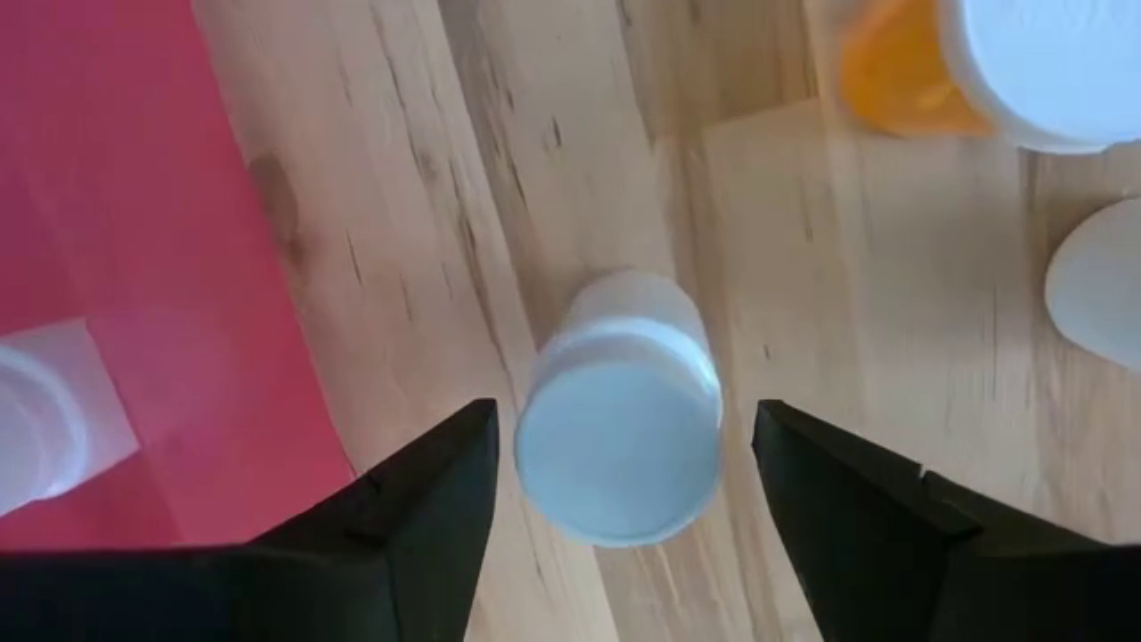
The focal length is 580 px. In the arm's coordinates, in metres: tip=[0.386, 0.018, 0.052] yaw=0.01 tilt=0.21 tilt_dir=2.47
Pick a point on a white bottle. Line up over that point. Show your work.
White bottle: pixel (619, 428)
Spot straight below the gripper: (637, 419)
Offset right in the picture ≈ -0.002 m
Offset up in the picture ≈ 0.004 m
Picture right, in the arm's axes = (cos(yaw), sin(yaw)) = (cos(0.01), sin(0.01)) = (1.000, 0.010)
Picture up, in the arm's axes = (-sin(yaw), cos(yaw)) = (-0.010, 1.000)
Move = offset right × picture right + offset up × picture up = -0.002 × (1.000, 0.010) + 0.004 × (-0.010, 1.000) = (-0.002, 0.004) m
Goal = tip + move = (0.386, 0.018) + (-0.002, 0.004) = (0.384, 0.022) m
Distance to move = √((-0.002)² + 0.004²) = 0.004 m
Lined up to begin with (within 0.02 m)? 0.004 < 0.02, so yes
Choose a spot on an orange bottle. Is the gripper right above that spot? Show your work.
Orange bottle: pixel (910, 72)
Spot straight below the gripper: (637, 419)
Offset right in the picture ≈ 0.053 m
Offset up in the picture ≈ 0.066 m
Picture right, in the arm's axes = (cos(yaw), sin(yaw)) = (cos(0.01), sin(0.01)) = (1.000, 0.010)
Picture up, in the arm's axes = (-sin(yaw), cos(yaw)) = (-0.010, 1.000)
Move = offset right × picture right + offset up × picture up = 0.053 × (1.000, 0.010) + 0.066 × (-0.010, 1.000) = (0.052, 0.067) m
Goal = tip + move = (0.386, 0.018) + (0.052, 0.067) = (0.438, 0.085) m
Distance to move = √(0.052² + 0.067²) = 0.085 m
Lined up (within 0.02 m)? 0.085 ≥ 0.02, so no
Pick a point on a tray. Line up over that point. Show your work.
Tray: pixel (125, 232)
Spot straight below the gripper: (637, 419)
Offset right in the picture ≈ -0.106 m
Offset up in the picture ≈ 0.034 m
Picture right, in the arm's axes = (cos(yaw), sin(yaw)) = (cos(0.01), sin(0.01)) = (1.000, 0.010)
Picture up, in the arm's axes = (-sin(yaw), cos(yaw)) = (-0.010, 1.000)
Move = offset right × picture right + offset up × picture up = -0.106 × (1.000, 0.010) + 0.034 × (-0.010, 1.000) = (-0.106, 0.033) m
Goal = tip + move = (0.386, 0.018) + (-0.106, 0.033) = (0.280, 0.051) m
Distance to move = √((-0.106)² + 0.033²) = 0.111 m
Lined up to begin with (within 0.02 m)? 0.111 ≥ 0.02, so no
